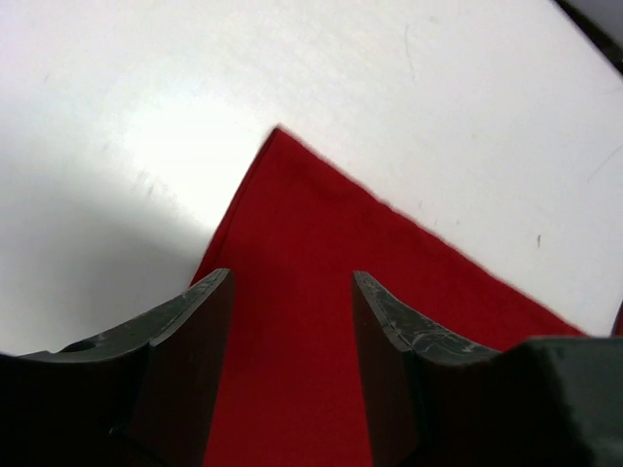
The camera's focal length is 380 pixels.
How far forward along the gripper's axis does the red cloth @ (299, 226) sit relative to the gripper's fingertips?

Close to 3.0 in.

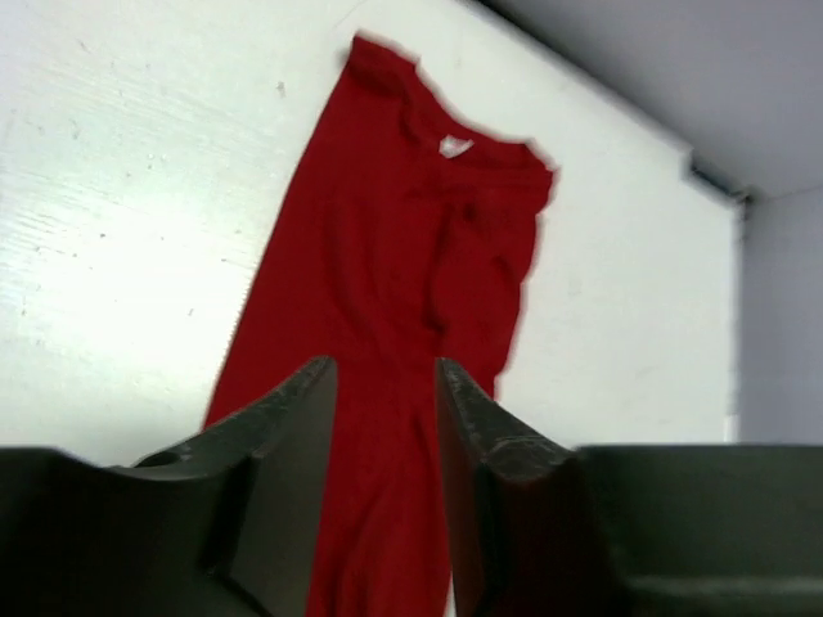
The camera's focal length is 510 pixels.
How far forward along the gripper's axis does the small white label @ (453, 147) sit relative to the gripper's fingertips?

Close to 12.1 in.

